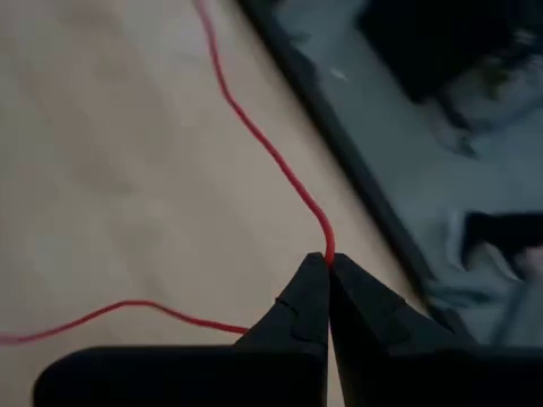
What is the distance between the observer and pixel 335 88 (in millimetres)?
1669

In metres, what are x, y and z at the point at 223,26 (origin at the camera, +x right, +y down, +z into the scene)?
(-0.045, -0.167, 0.348)

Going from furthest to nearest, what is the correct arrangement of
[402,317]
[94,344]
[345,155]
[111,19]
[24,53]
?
[345,155], [111,19], [24,53], [94,344], [402,317]

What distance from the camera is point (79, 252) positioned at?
0.731ft

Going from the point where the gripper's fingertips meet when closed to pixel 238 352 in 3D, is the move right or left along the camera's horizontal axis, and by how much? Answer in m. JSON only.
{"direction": "left", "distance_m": 0.020}

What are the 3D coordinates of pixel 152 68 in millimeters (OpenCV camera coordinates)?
(-93, -106, 292)

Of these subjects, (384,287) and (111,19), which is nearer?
(384,287)

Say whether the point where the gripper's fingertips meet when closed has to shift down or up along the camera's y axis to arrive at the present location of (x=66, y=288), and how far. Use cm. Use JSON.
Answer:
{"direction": "down", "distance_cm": 2.9}

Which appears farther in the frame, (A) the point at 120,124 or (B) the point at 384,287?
(A) the point at 120,124

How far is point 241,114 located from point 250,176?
6.0 cm

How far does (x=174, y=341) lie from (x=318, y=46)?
1.720 metres

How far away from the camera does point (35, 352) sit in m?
0.197

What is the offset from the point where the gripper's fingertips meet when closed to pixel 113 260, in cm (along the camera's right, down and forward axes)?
(-11.4, 1.6, 12.2)

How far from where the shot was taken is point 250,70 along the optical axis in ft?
1.136

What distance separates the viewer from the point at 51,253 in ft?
0.707

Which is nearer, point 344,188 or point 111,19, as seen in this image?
point 111,19

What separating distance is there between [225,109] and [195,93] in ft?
0.091

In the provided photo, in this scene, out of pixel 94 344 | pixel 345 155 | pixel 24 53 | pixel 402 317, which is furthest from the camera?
pixel 345 155

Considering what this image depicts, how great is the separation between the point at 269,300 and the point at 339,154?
6.33 inches

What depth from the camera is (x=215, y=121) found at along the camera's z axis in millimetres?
305

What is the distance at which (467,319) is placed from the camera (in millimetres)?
345

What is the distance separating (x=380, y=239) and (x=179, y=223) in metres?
0.198

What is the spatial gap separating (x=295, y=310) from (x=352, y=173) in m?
0.300

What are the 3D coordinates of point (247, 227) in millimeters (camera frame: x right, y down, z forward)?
(-18, 19, 286)

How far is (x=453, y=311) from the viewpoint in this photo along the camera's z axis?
0.343 m

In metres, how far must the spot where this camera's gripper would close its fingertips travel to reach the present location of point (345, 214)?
0.243

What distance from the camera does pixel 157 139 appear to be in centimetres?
27.4
